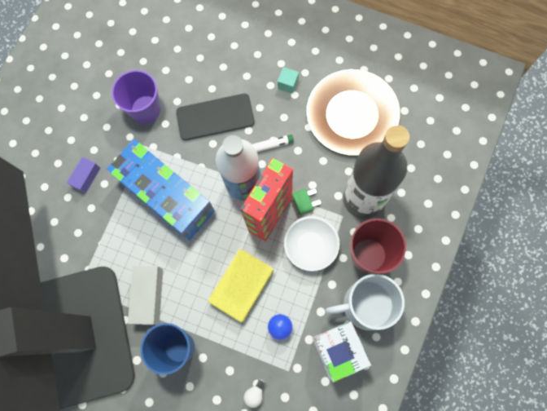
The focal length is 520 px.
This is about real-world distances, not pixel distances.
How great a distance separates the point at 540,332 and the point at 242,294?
3.971 feet

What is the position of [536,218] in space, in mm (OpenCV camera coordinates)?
(878, 42, 1749)

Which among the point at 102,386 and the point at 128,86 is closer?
the point at 102,386

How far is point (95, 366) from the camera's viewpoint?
87.9cm

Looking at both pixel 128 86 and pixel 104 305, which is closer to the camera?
pixel 104 305

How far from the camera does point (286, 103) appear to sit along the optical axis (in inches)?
39.42

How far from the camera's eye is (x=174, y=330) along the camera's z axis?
33.93 inches

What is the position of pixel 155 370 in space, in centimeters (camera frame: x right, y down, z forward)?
(-17.8, 24.9, 78.0)

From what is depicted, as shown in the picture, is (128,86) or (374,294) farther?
(128,86)

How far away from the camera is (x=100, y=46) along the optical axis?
3.427 feet

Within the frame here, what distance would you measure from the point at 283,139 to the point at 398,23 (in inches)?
13.37

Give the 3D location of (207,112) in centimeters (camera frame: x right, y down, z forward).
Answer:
(-12.6, -17.9, 99.3)

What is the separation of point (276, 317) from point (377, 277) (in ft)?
0.589

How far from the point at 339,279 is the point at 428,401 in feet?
3.027

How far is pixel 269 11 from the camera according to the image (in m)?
1.053

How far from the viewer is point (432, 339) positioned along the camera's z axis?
1.661m

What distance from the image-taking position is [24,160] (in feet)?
3.240

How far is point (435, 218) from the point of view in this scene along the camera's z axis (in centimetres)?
93.7

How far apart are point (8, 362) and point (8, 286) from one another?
10.4 centimetres

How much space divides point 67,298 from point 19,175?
0.232m

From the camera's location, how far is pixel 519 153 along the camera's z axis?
1.807 meters
